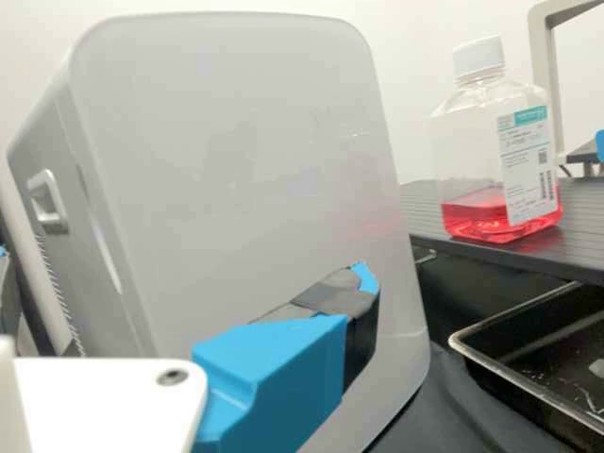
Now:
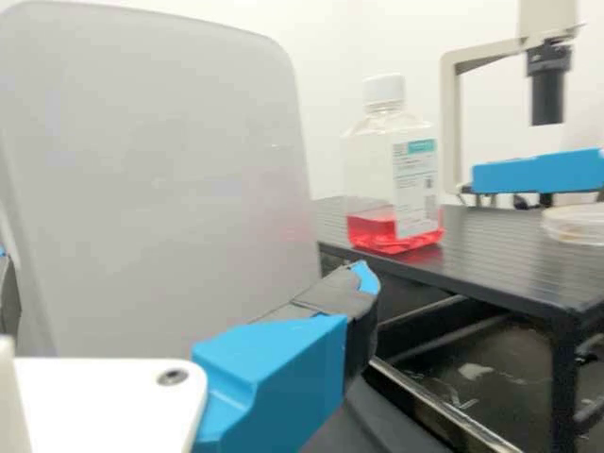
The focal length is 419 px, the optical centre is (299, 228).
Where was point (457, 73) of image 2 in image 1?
[549, 27]
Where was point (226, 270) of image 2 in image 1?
[319, 274]
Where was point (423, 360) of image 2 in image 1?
[540, 357]
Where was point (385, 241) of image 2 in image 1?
[492, 228]
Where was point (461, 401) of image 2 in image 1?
[597, 404]
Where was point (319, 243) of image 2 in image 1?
[411, 236]
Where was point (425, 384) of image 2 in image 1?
[550, 386]
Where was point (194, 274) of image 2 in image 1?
[288, 281]
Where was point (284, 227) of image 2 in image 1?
[373, 223]
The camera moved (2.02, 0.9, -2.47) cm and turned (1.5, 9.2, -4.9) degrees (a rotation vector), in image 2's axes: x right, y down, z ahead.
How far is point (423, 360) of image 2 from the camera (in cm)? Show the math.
Match in image 1: (540, 357)
Lens distortion: small
Without the rotation = (540, 357) rotated by (-1.5, -9.2, 4.9) degrees = (448, 376)
Disparity in x = 448 − 423 = 25 px
Pixels from centre = 448 − 299 = 149 px
Depth = (focal length × move right − pixels from centre × move ahead) ÷ disparity = (419 × 2.02 − 149 × (-2.47)) ÷ 25 = (846.38 − (-368.03)) ÷ 25 = 1214.41 ÷ 25 = 48.6 cm
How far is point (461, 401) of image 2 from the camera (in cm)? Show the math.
Match in image 1: (597, 404)
Lens distortion: too large to triangulate
Depth ≈ 41.6 cm
